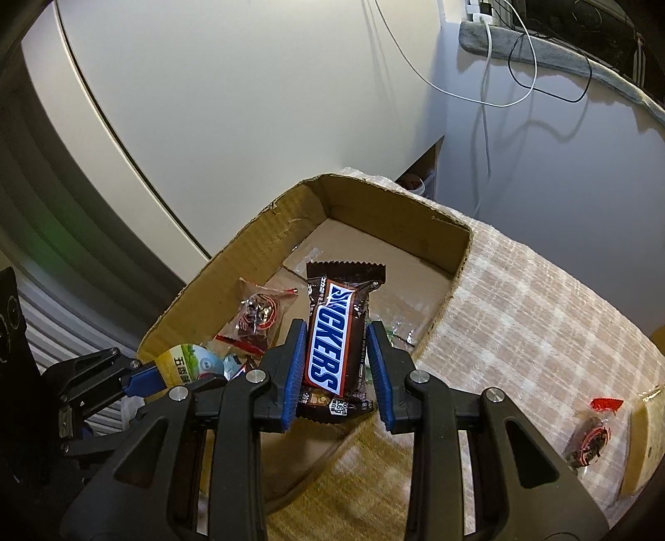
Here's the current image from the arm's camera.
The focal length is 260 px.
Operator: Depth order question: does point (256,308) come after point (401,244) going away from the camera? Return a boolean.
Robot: False
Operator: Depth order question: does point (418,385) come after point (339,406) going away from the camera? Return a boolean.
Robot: False
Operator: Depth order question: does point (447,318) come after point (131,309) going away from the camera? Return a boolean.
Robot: False
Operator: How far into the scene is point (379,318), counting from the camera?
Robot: 8.1 inches.
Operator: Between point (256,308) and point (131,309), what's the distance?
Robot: Around 12.5 inches.
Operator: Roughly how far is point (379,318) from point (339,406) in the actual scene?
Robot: Just about 4.3 inches.
